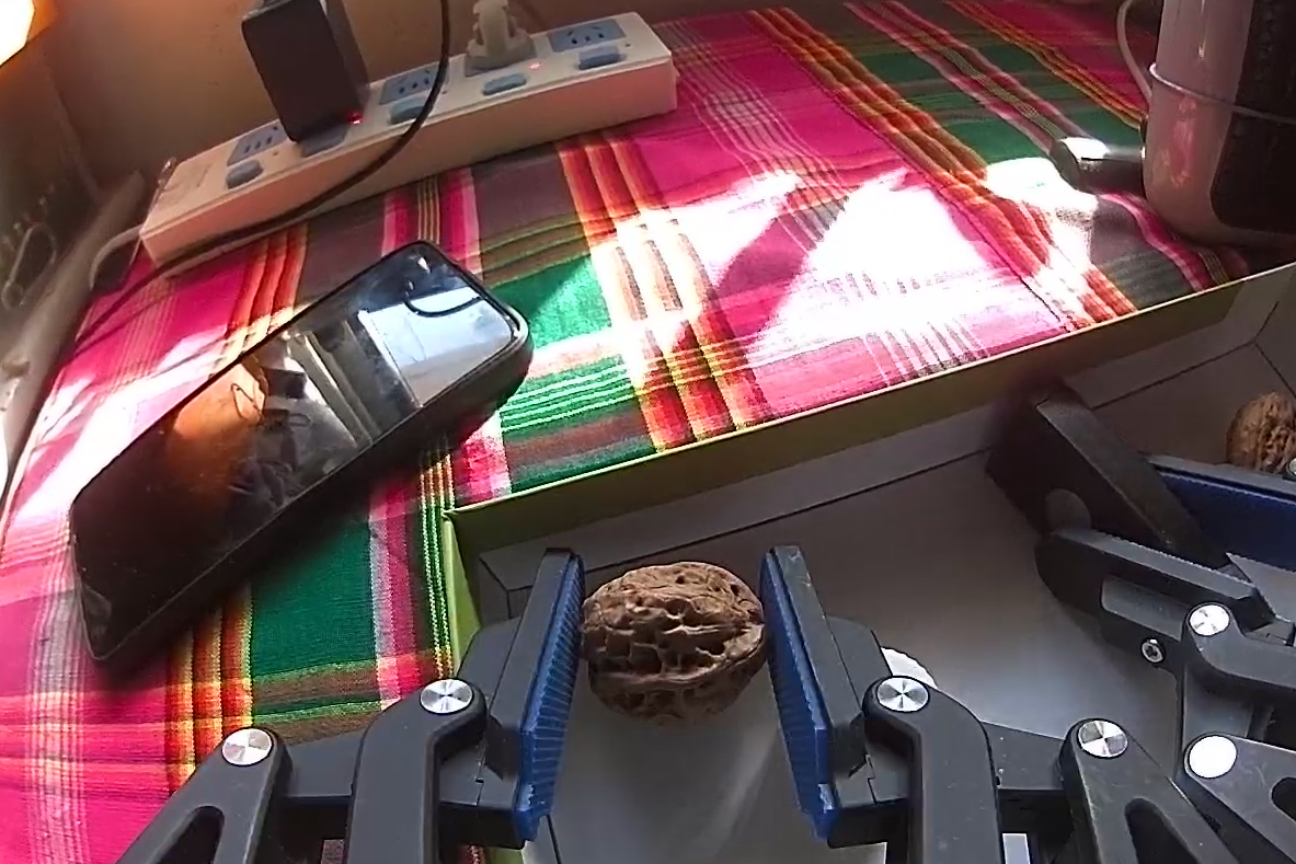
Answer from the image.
If the black phone were pushed sideways until it fit snugly against the walnut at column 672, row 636, which way would it travel in the photo, right or left? right
Someone facing the camera is told to glance toward the black phone. With 12 o'clock straight ahead, should they glance nearer 9 o'clock or 3 o'clock? 3 o'clock
Scanning this photo from bottom to top, which do you reach first, the walnut or the power strip? the walnut
